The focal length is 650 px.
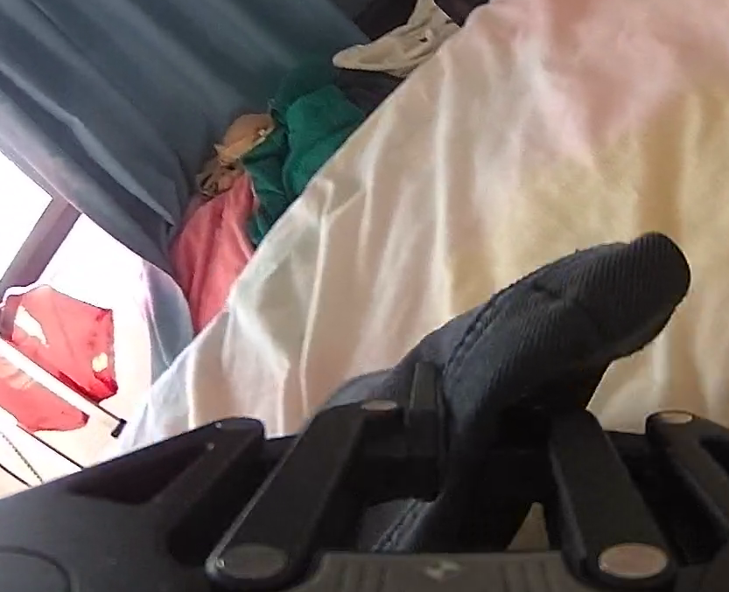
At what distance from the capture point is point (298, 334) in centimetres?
44.6

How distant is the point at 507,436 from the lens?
0.102m

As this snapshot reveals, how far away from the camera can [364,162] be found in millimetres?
557

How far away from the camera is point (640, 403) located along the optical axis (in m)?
0.217

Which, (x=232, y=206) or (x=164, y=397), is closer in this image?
(x=164, y=397)

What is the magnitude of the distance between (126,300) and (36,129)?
424 millimetres

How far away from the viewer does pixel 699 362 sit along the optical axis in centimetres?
20.7

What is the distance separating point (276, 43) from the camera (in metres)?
1.490

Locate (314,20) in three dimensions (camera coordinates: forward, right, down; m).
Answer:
(1.476, -0.133, -0.659)

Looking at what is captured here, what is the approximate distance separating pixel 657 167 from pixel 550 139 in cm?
9.3

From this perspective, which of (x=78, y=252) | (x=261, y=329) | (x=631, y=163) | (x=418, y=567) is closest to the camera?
(x=418, y=567)

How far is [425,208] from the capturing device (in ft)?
1.427

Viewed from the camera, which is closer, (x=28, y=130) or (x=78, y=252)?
(x=28, y=130)

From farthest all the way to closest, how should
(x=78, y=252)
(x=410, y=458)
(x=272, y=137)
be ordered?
(x=78, y=252) → (x=272, y=137) → (x=410, y=458)

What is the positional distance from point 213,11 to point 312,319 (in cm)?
125.8

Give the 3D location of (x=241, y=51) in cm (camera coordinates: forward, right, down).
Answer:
(149.1, -30.9, -58.5)

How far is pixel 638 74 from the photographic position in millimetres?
321

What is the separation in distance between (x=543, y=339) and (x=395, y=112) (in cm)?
50.5

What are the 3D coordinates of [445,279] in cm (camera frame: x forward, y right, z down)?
(36.7, 4.5, -0.9)

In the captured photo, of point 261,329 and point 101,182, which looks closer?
point 261,329

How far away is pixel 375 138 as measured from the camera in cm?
56.4

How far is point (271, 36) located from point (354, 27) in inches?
8.06

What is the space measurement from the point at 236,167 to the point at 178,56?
337mm
